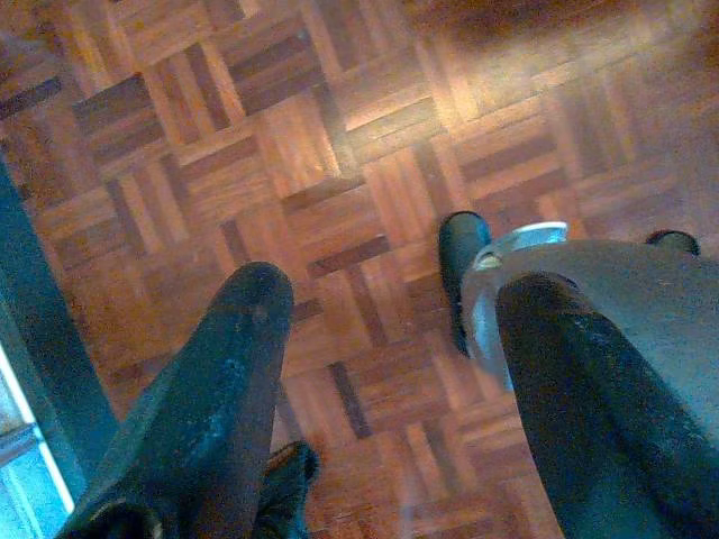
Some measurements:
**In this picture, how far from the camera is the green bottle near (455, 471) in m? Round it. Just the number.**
Not in frame

**Is the spot at pixel (656, 244) less than 0.33 meters out from the lens? (Y/N)**
N

**Please tell me the depth of the spot at pixel (576, 334) as seen from the camera. Answer in m. Round it. Just the number.**
0.07

